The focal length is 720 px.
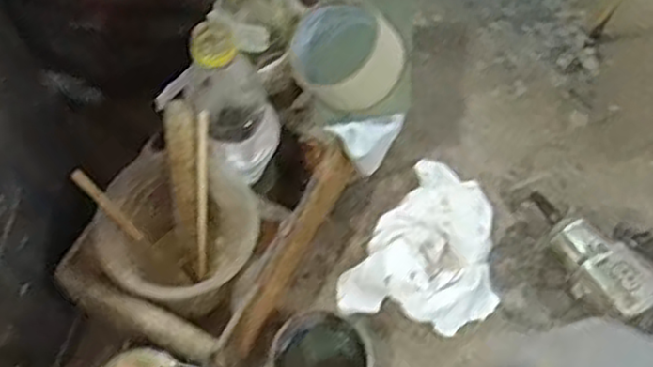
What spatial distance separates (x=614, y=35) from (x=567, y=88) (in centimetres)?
10.2

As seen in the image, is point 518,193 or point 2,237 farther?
point 518,193

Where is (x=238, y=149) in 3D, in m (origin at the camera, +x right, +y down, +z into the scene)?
(-0.068, -0.026, 0.559)

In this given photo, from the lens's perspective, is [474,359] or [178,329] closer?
[178,329]

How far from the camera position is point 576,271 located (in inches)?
25.37

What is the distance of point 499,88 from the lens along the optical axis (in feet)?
2.549

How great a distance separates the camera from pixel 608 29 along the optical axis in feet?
2.694

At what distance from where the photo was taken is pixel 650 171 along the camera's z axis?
73.5cm

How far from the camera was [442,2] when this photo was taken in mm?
831

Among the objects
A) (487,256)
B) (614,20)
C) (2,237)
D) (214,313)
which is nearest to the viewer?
(2,237)

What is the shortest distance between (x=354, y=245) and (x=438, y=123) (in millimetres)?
160

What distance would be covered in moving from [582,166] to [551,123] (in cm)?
5.7

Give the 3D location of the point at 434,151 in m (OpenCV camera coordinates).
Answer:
(0.109, -0.032, 0.728)

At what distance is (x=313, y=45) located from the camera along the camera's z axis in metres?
0.617

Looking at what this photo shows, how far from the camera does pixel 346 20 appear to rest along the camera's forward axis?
60.7cm

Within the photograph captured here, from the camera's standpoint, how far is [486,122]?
0.747 meters

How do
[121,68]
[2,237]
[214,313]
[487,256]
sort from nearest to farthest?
1. [2,237]
2. [214,313]
3. [487,256]
4. [121,68]

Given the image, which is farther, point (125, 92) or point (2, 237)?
point (125, 92)

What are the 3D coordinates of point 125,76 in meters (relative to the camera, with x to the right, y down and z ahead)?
(-0.208, -0.111, 0.749)

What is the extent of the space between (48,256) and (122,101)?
0.239m

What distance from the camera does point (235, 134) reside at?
0.557 meters

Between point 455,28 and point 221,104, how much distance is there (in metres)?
0.367

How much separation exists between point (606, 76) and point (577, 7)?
0.330 ft
